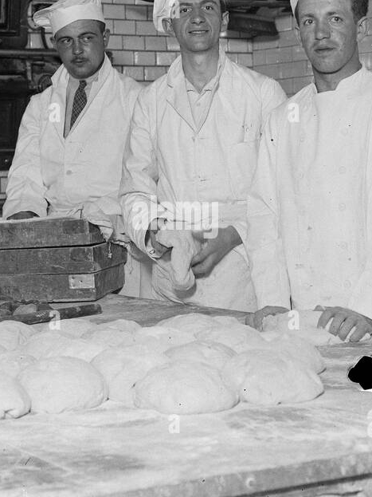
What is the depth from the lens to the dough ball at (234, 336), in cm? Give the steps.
Edge pixels: (197, 334), (264, 342)
Physical size parallel to the image plane ≈ 16.2 cm
Size in pixels = √((264 - 197)² + (342 - 334)²) = 67 px
Focal length ≈ 1120 px
Depth = focal length × physical size / size in pixels = 1120 × 16.2 / 67 = 270.8 cm
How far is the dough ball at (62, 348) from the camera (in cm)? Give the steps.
Edge pixels: (24, 344), (104, 348)
Physical size parallel to the image plane ≈ 18.3 cm
Size in pixels = √((104 - 24)² + (348 - 344)²) = 80 px
Depth = focal length × physical size / size in pixels = 1120 × 18.3 / 80 = 256.2 cm
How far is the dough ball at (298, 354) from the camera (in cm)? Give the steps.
Edge pixels: (262, 333), (325, 366)
Physical size parallel to the image plane ≈ 15.9 cm
Size in pixels = √((325 - 262)² + (366 - 333)²) = 71 px
Depth = focal length × physical size / size in pixels = 1120 × 15.9 / 71 = 250.8 cm
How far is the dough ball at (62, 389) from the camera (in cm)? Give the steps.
Edge pixels: (22, 389), (103, 378)
Physical size parallel to the image plane ≈ 16.3 cm
Size in pixels = √((103 - 22)² + (389 - 378)²) = 82 px
Depth = focal length × physical size / size in pixels = 1120 × 16.3 / 82 = 222.6 cm
